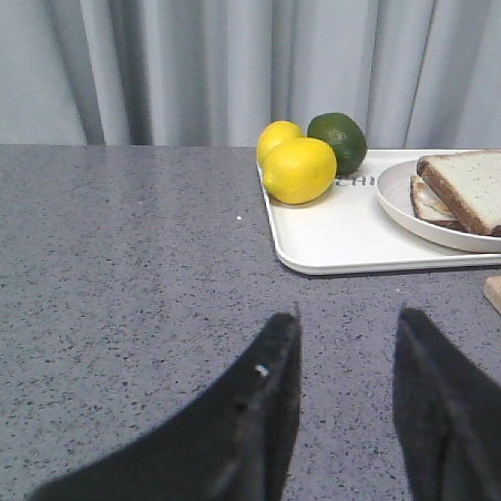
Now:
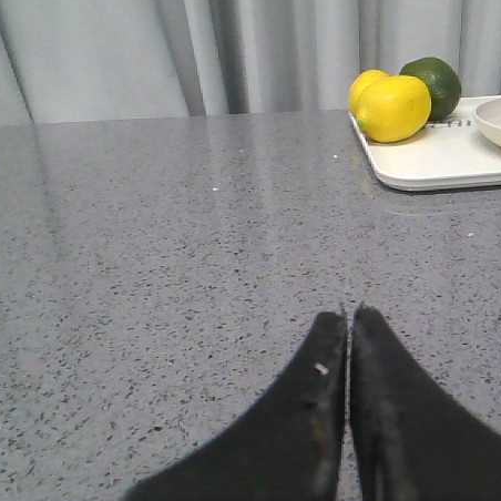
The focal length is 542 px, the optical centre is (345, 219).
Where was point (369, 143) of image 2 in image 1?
[274, 206]
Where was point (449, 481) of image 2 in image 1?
on the gripper
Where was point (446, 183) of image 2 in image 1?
[342, 269]
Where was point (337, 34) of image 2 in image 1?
[249, 75]
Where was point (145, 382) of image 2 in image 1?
out of view
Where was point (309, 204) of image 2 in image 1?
[207, 287]
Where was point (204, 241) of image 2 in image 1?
[93, 336]
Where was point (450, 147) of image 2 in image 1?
[351, 215]
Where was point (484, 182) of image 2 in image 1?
[378, 269]
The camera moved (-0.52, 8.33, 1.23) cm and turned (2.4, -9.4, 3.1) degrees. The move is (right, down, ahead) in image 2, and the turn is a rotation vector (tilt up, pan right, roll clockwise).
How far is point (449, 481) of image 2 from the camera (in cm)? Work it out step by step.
Match in image 1: it moves with the camera, so can't triangulate
Depth by eye ~ 6.0 cm
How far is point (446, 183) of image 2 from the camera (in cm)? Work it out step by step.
Match in image 1: (342, 269)
Lens distortion: small
Without the rotation = (342, 269) rotated by (-2.4, 9.4, -3.1) degrees = (435, 291)
Shift in y = 291 - 183 = 108 px
Pixels from centre = 291 - 219 = 72 px
Depth = (focal length * move down - pixels from centre * move ahead) / shift = (542 * 8.33 - 72 * 1.23) / 108 = (4514.86 - 88.56) / 108 = 4426.3 / 108 = 41.0 cm
